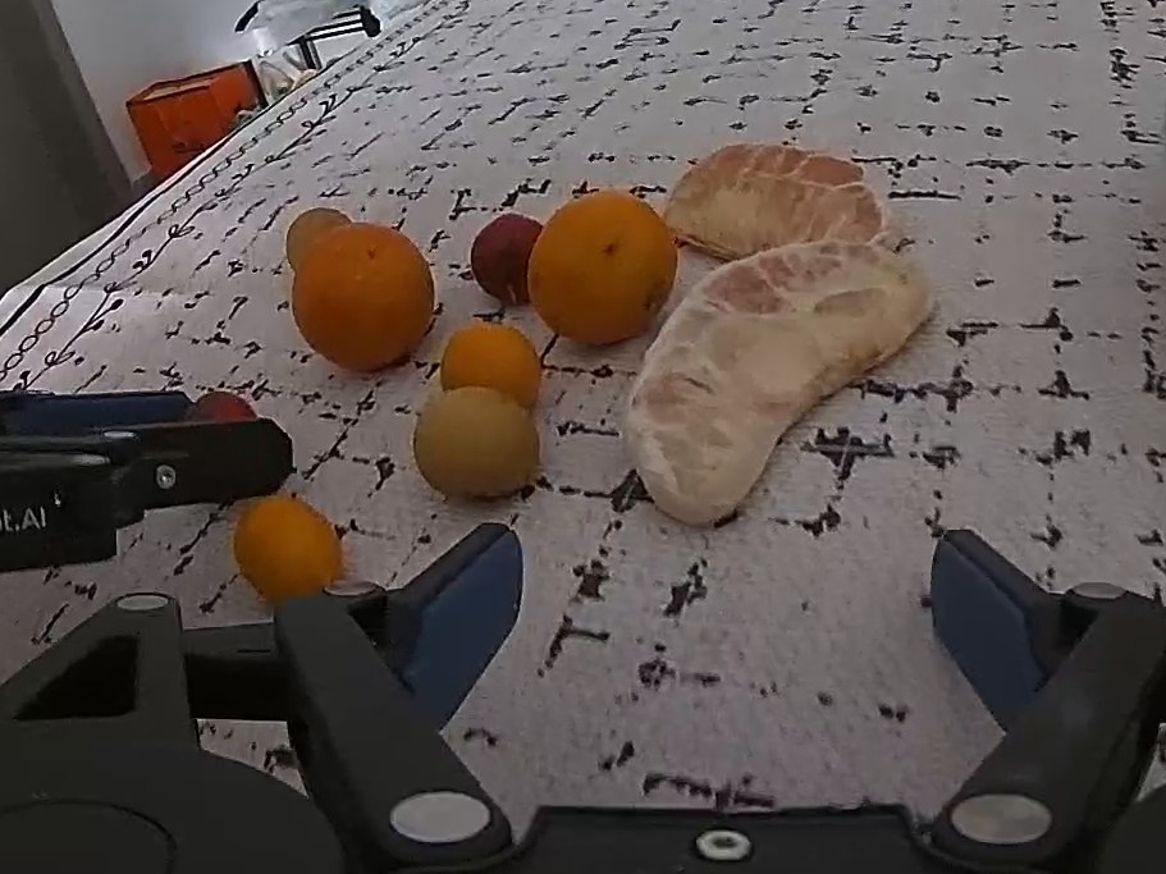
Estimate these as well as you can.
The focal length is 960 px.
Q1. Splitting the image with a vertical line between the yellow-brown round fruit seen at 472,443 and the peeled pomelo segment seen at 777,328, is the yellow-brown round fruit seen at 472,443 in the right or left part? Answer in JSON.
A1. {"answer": "left"}

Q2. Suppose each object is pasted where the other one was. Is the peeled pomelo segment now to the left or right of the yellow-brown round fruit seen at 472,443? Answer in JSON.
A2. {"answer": "left"}

